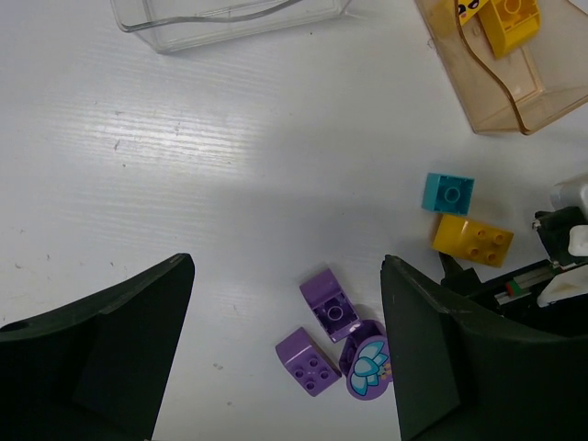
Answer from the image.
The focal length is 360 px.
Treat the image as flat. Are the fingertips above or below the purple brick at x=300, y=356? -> above
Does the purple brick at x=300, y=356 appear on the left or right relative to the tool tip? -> right
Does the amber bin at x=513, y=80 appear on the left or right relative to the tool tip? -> right
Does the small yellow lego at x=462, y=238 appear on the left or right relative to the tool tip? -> right
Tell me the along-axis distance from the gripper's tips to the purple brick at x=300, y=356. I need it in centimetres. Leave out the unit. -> 2.8
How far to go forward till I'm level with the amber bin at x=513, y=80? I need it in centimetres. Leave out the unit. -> 20.7
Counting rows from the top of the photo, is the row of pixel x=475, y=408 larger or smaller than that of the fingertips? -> larger
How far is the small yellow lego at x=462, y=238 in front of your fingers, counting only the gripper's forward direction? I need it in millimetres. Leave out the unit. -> 93
